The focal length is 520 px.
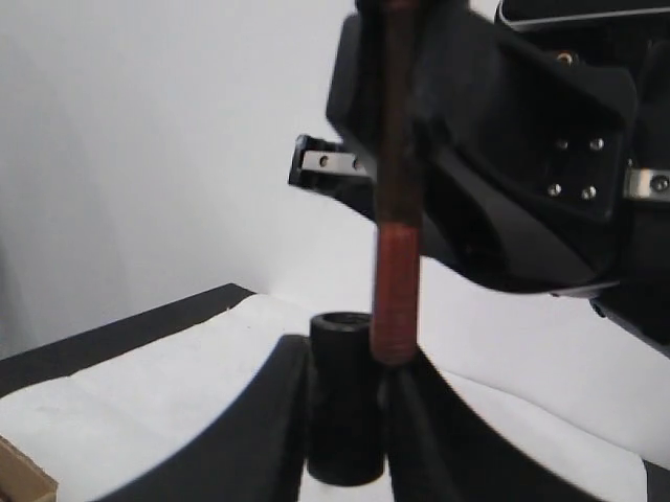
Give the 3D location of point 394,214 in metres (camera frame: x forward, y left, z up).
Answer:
(0.093, -0.011, 0.002)

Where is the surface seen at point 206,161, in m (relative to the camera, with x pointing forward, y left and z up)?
(0.860, 0.215, 0.111)

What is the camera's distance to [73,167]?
101.4 cm

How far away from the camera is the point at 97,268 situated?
3.447 ft

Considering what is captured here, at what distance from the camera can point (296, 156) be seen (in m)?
0.19

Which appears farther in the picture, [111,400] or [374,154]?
[111,400]

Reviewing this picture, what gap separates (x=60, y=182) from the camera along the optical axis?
1.04 m

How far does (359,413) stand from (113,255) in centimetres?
101.9

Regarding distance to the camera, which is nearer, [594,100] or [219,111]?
[594,100]

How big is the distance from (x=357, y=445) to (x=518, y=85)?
82 mm

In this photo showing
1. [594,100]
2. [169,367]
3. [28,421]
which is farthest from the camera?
[169,367]

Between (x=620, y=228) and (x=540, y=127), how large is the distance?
0.110 feet

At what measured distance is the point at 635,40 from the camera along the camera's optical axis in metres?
0.18

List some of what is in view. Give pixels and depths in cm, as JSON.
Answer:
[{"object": "short black sleeve", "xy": [344, 406], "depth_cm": 10.3}, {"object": "copper bolt", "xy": [397, 209], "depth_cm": 9.3}]

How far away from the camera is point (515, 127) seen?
4.42 inches

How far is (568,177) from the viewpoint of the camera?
132 mm

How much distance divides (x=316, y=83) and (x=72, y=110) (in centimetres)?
52.7

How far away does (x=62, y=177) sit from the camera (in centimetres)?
103.5
